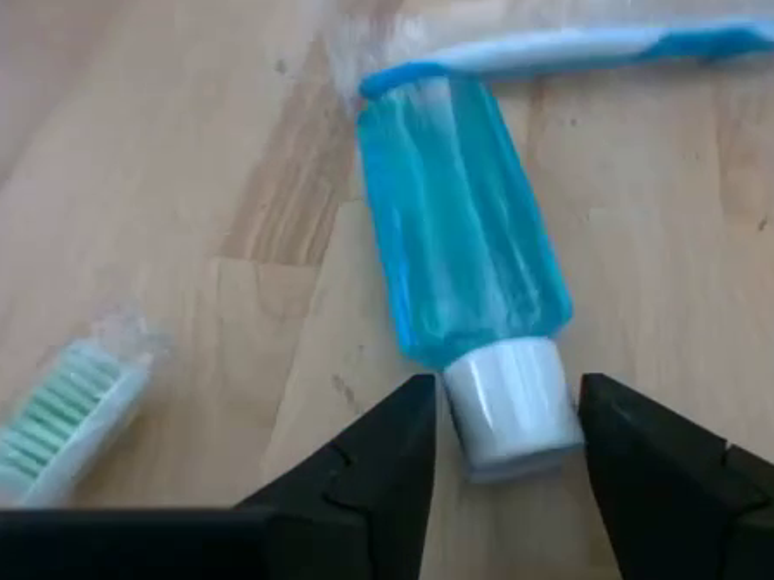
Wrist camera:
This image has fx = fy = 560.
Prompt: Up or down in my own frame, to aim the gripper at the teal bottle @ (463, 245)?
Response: up

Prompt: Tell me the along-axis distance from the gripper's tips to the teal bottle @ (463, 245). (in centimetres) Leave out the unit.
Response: 1.4

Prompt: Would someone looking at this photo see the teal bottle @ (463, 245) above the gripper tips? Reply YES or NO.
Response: YES.

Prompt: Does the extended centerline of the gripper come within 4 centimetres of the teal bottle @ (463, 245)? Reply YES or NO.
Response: YES.

